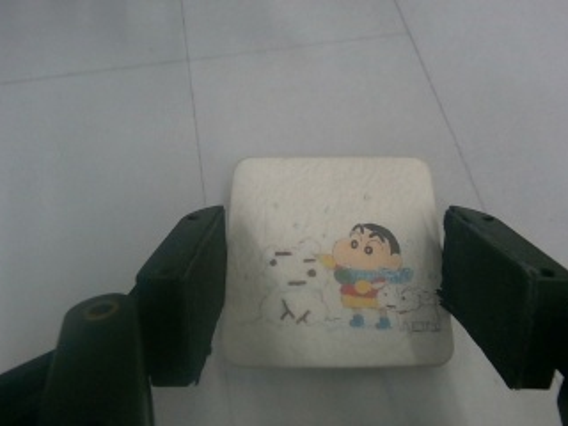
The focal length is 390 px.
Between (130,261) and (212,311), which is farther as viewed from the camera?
(130,261)

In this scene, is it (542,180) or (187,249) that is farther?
(542,180)

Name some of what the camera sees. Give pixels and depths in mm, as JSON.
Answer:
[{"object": "snowman", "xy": [295, 299], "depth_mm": 84}]

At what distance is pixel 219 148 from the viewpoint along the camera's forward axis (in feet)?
0.45

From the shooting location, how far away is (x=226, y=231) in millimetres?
96

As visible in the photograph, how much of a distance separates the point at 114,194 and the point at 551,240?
146 millimetres

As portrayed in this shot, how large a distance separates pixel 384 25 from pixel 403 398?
0.468 ft

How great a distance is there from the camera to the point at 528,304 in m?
0.06

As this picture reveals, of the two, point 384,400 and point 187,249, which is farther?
point 384,400

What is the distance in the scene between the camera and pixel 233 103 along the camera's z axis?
0.14 meters

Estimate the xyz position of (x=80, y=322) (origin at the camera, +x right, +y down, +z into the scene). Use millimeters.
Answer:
(-32, 17, 63)

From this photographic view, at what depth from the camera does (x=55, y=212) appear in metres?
0.13

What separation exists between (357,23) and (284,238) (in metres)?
0.12

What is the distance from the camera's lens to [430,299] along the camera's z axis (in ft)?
0.27

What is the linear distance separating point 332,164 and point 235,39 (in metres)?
0.09

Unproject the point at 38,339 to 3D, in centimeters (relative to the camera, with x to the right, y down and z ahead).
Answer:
(-7.0, 3.6, 11.2)

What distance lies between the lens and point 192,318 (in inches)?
2.69

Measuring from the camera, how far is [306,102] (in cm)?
14.5
